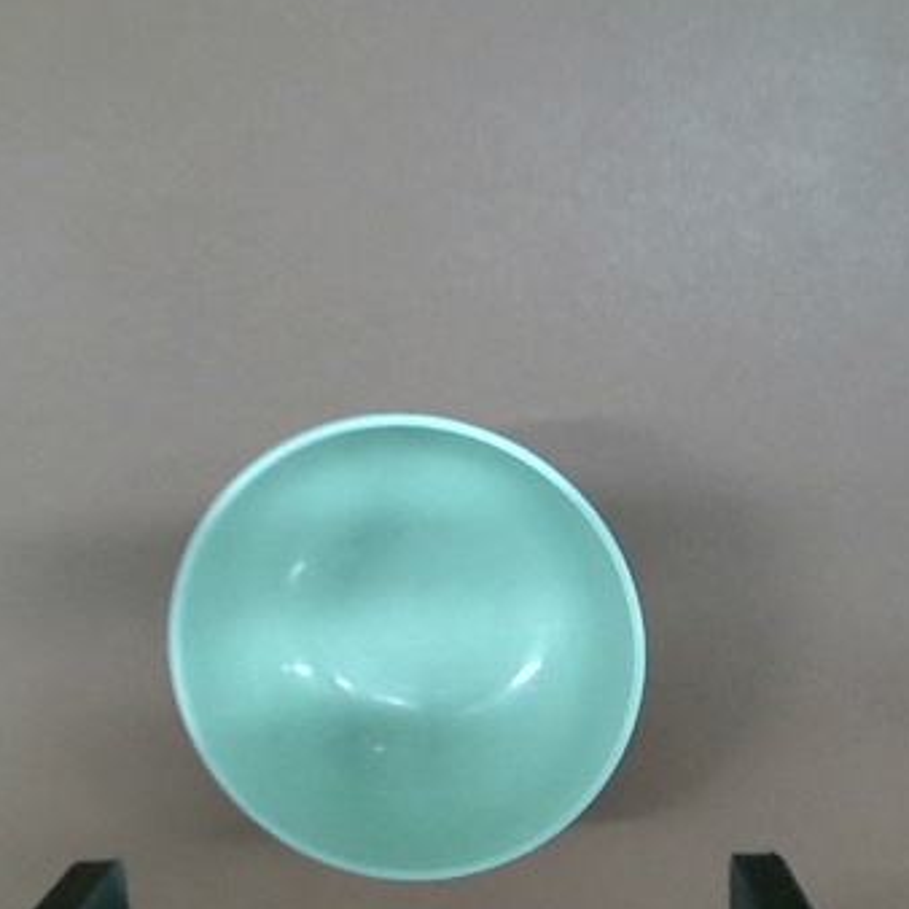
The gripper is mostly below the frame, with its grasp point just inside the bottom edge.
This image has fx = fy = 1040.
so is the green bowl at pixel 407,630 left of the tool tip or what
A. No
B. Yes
B
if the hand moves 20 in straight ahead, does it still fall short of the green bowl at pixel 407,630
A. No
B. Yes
A
